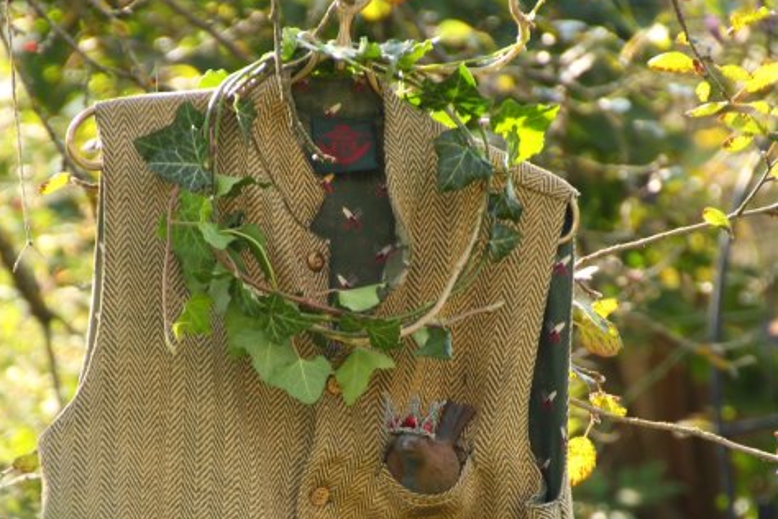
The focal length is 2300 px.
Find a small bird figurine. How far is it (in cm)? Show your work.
Position in the image: (430, 452)
Endpoints: (402, 483), (471, 408)
Size in pixels = sqrt((471 - 402)^2 + (483 - 408)^2) = 102 px
Physical size: about 6.9 cm
Distance = focal length * physical size / size in pixels = 2300 * 6.9 / 102 = 155.6 cm
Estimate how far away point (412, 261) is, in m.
1.576
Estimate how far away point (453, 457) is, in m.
1.562
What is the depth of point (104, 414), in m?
1.540
